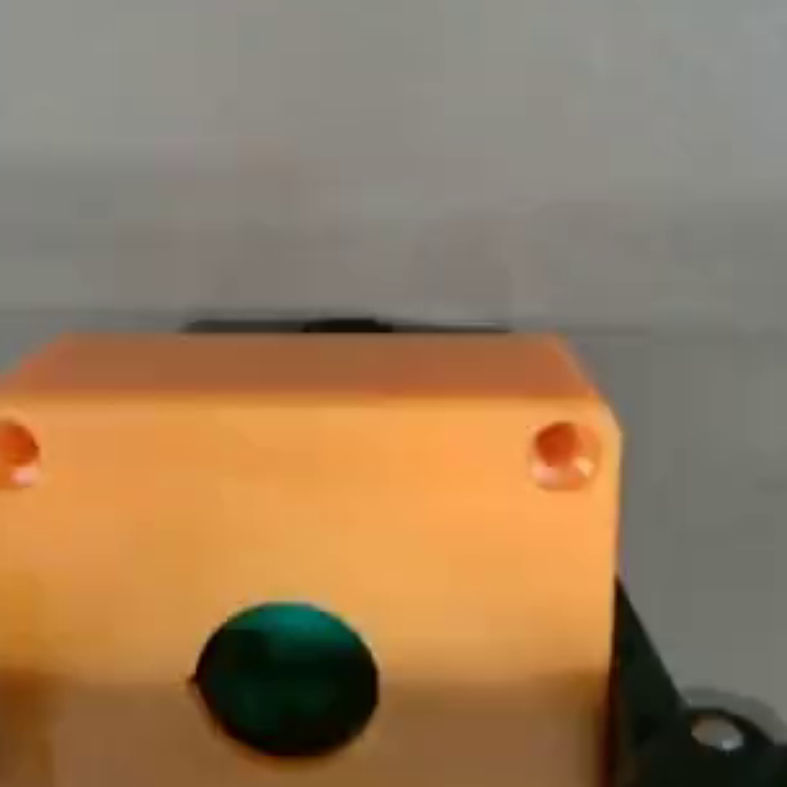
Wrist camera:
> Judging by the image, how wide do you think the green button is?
around 2.1 centimeters
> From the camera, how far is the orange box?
around 11.5 centimeters
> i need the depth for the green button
around 12.1 centimeters
